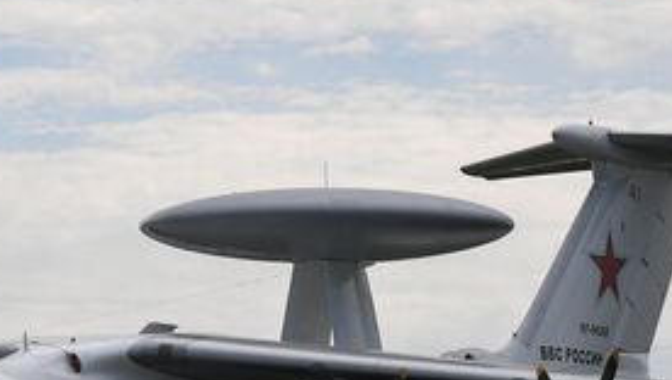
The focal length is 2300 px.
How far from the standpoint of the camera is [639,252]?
34.3m

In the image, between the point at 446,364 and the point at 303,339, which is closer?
the point at 446,364

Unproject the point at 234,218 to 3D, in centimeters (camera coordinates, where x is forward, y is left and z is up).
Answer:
(3395, 149, -41)

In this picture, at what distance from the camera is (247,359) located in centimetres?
3039

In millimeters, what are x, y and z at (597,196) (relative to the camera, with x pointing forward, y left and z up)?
(34094, -3828, -94)

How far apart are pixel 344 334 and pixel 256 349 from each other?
25.0 feet

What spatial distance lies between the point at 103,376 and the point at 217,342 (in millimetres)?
1791

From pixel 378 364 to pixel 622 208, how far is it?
5.56m

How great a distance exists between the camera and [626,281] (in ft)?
112

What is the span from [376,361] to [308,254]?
18.0ft

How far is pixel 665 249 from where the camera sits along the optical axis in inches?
1365

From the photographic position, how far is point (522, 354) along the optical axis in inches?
1323

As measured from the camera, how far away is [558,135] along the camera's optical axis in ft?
111

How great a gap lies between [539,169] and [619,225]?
2.53 metres

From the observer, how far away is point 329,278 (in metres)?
37.6

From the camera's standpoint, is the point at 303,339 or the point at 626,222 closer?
the point at 626,222

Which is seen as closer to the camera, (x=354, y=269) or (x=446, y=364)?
(x=446, y=364)

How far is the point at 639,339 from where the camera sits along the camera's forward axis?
34612 millimetres

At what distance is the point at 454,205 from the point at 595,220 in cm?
217

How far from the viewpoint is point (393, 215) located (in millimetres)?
33556

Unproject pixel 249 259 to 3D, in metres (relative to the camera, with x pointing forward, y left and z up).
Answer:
(36.76, 1.38, -1.11)
